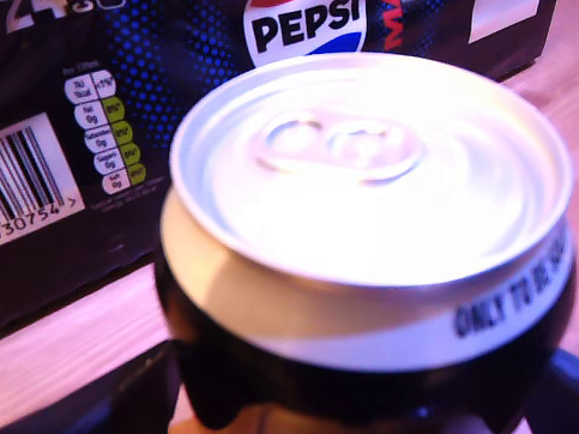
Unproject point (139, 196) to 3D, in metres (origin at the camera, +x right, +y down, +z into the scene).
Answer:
(-0.052, -0.007, 0.194)

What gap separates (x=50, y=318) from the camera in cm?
19.7

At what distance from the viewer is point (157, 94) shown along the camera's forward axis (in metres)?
0.182

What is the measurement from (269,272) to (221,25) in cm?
14.5

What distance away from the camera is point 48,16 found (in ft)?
0.504

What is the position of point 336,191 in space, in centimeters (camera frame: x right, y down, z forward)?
(0.6, -0.3, 6.7)

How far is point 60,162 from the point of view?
0.563 ft

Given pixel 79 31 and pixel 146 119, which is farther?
pixel 146 119

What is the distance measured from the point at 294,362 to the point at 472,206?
1.12 inches

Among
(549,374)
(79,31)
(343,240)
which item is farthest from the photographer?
(79,31)

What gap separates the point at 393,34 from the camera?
23.7 centimetres

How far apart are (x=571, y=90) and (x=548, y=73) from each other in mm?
22

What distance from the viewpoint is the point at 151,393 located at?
11.5 cm

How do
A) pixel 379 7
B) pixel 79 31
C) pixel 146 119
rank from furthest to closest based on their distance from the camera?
pixel 379 7 → pixel 146 119 → pixel 79 31

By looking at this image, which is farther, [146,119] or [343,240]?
[146,119]

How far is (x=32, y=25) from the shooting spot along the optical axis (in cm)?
15.2

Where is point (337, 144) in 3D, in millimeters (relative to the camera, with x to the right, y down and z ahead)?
(7, -10, 74)

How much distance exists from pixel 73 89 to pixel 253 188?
0.118 m

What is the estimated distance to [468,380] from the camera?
6.3cm

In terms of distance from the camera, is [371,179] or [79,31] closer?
[371,179]

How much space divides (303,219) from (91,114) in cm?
12.8

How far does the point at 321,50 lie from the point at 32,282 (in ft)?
0.441

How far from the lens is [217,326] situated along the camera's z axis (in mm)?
67
